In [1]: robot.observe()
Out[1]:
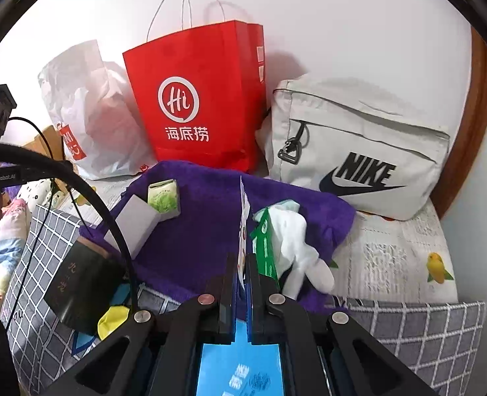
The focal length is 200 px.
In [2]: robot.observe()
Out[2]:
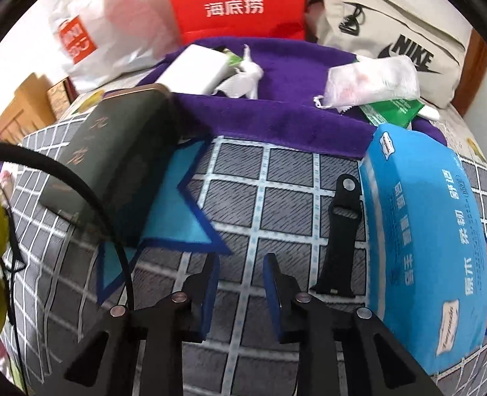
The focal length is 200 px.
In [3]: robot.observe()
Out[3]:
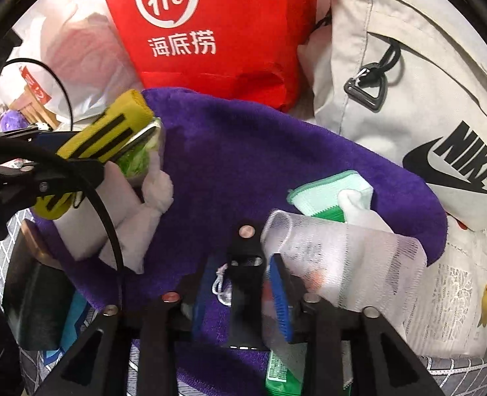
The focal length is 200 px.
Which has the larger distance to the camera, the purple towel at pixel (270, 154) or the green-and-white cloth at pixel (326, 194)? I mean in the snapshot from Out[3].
the purple towel
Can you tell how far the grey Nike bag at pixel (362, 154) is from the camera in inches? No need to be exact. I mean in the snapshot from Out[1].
about 10 inches
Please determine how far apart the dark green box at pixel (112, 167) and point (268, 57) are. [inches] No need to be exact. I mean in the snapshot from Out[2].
about 11 inches
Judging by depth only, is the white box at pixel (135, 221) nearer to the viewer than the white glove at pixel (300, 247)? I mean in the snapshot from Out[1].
nope
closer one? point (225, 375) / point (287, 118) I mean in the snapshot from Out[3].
point (225, 375)
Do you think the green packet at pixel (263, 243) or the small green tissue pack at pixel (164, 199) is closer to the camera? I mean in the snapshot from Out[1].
the green packet
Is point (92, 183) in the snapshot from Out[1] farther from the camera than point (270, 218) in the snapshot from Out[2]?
yep
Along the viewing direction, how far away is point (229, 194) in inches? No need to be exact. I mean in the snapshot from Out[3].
about 7 inches
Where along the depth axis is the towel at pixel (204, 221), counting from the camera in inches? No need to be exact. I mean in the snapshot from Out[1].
about 12 inches
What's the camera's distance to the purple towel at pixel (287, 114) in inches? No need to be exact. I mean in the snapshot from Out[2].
about 6 inches
